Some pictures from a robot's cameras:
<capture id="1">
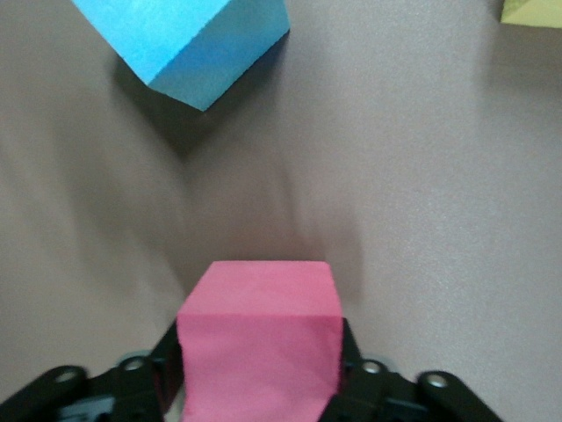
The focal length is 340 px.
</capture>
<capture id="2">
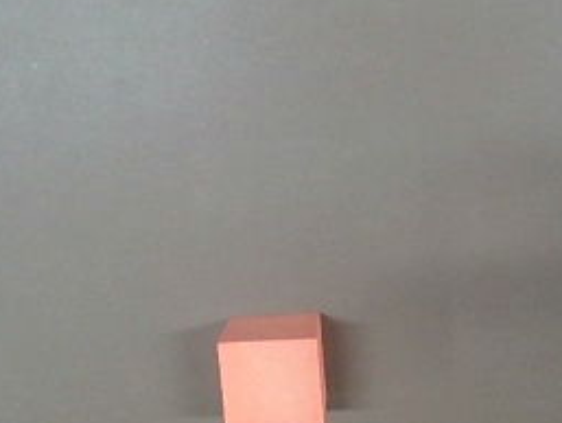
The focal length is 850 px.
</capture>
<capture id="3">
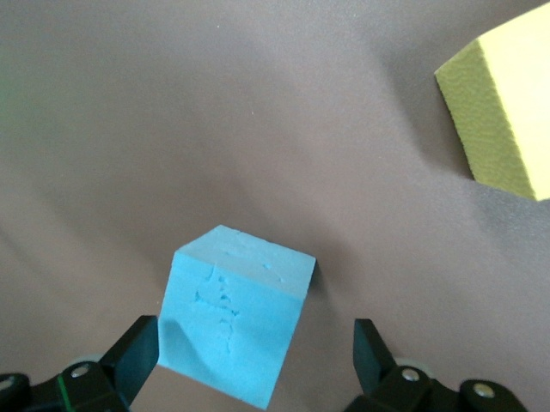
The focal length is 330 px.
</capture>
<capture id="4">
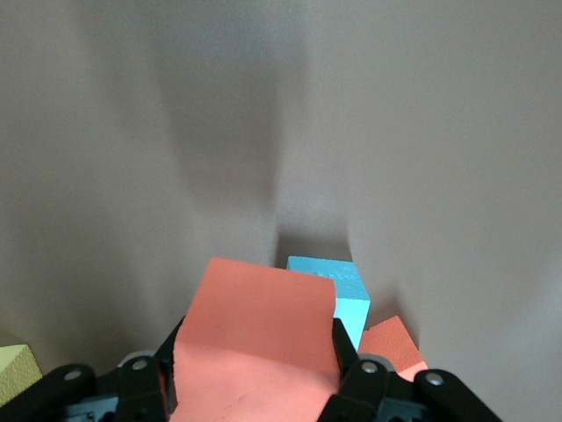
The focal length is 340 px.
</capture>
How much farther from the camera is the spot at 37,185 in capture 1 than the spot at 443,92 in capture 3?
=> 32 mm
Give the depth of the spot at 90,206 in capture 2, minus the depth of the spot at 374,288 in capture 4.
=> 266 mm
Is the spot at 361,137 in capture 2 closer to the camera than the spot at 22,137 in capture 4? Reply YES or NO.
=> NO
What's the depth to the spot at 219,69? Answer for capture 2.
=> 564 mm
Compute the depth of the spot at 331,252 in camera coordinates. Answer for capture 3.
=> 192 mm
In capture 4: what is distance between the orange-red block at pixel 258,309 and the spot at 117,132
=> 193 mm
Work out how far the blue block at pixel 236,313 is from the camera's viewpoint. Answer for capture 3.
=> 147 mm
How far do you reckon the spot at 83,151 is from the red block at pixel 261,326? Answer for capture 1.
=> 142 mm
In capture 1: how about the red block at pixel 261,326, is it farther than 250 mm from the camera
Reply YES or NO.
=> NO
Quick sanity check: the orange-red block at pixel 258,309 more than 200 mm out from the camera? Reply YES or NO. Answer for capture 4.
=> NO
